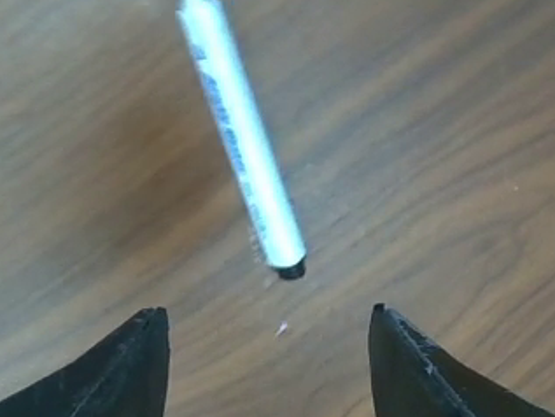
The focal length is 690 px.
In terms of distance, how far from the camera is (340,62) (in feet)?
0.75

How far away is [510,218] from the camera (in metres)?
0.26

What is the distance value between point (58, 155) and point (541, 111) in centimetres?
16.7

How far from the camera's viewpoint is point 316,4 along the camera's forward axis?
0.22 m

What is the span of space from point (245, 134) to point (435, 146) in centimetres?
7.0

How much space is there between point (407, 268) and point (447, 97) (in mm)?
62

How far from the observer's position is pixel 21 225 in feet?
0.72

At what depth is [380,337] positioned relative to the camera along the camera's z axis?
0.440 feet

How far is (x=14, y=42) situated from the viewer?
206mm

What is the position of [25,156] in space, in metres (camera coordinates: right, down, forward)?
(-0.078, -0.016, 0.214)

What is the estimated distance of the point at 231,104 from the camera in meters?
0.21

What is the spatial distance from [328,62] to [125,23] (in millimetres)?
65

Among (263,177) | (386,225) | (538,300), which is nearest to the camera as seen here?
(263,177)

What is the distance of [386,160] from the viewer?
24.0 centimetres

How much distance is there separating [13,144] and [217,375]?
105 millimetres

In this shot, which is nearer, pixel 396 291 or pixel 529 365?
pixel 396 291

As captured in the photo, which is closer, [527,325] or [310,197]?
[310,197]

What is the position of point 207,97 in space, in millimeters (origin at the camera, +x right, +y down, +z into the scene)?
(-22, -35, 222)

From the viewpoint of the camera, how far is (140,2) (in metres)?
0.21

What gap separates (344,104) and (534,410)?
15.5 centimetres

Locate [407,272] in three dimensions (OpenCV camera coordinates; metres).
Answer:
(0.047, 0.023, 0.252)

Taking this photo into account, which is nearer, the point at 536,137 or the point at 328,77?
the point at 328,77

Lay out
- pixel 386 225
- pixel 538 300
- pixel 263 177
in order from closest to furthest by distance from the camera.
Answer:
pixel 263 177
pixel 386 225
pixel 538 300
